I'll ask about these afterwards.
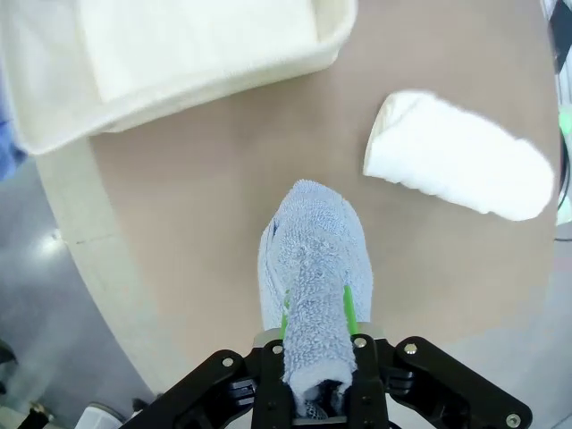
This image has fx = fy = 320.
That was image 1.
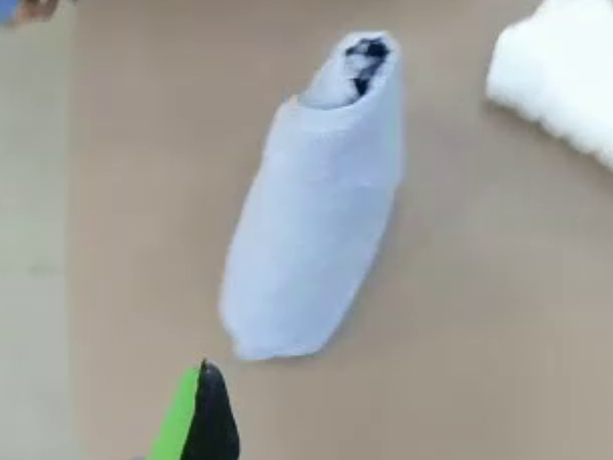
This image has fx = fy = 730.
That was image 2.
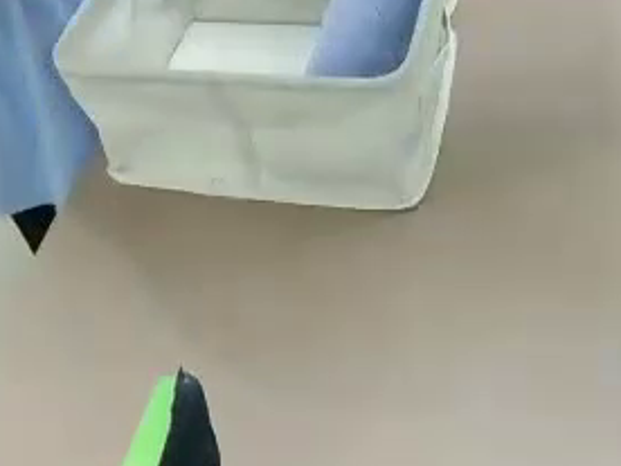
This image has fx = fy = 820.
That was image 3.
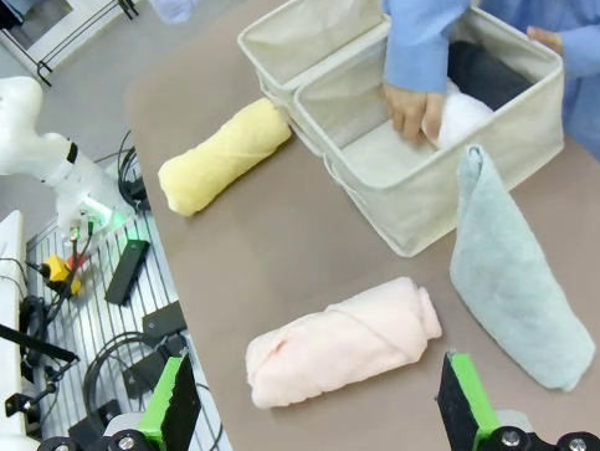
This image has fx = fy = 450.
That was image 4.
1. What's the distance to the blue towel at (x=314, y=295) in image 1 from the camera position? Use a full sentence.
Along the camera's viewing axis, the blue towel at (x=314, y=295) in image 1 is 123 millimetres out.
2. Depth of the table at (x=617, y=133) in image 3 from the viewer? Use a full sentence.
The camera is separated from the table at (x=617, y=133) in image 3 by 642 millimetres.
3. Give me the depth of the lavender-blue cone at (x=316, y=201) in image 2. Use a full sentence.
The camera sees the lavender-blue cone at (x=316, y=201) in image 2 at a depth of 356 millimetres.
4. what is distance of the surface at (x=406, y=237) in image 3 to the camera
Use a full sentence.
Along the camera's viewing axis, the surface at (x=406, y=237) in image 3 is 618 millimetres out.
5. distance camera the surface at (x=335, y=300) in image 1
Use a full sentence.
The camera depth at the surface at (x=335, y=300) in image 1 is 120 millimetres.
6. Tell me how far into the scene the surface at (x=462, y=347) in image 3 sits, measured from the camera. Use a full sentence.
The distance from the camera to the surface at (x=462, y=347) in image 3 comes out to 558 millimetres.
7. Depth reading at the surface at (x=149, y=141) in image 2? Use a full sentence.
The surface at (x=149, y=141) in image 2 is at a depth of 513 millimetres.
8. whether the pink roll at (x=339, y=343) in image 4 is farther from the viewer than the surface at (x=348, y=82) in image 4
nope
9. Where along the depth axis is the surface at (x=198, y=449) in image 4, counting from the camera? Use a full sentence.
The depth of the surface at (x=198, y=449) in image 4 is 676 millimetres.
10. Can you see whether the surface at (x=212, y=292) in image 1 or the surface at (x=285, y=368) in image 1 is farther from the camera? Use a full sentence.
Of the surface at (x=212, y=292) in image 1 and the surface at (x=285, y=368) in image 1, the more distant from the viewpoint is the surface at (x=212, y=292) in image 1.
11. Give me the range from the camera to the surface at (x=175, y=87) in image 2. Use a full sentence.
Relative to the camera, the surface at (x=175, y=87) in image 2 sits at a depth of 508 millimetres.
